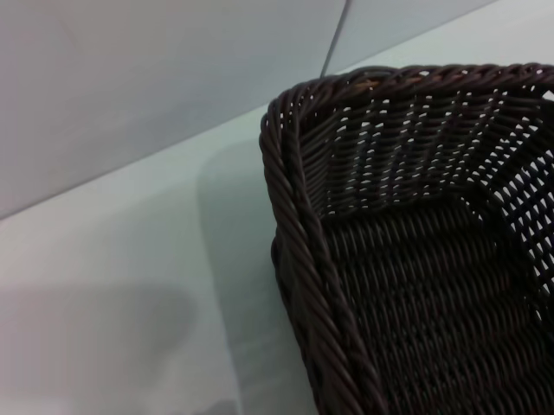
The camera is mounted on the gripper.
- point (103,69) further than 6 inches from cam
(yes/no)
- yes
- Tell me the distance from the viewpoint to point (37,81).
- That's 0.26 meters.
